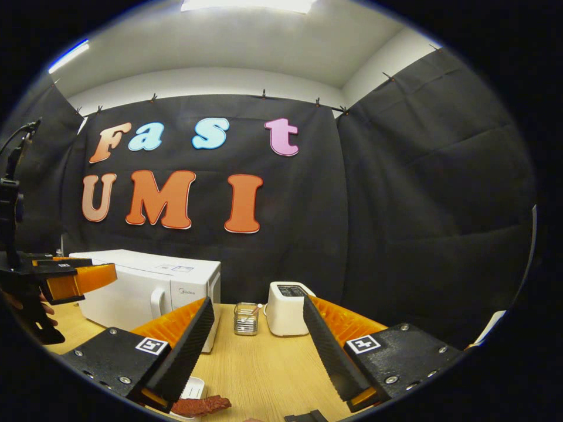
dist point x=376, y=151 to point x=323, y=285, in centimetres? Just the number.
80.1

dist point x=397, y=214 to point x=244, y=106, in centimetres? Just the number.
101.8

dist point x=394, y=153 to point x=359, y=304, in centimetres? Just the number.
80.1

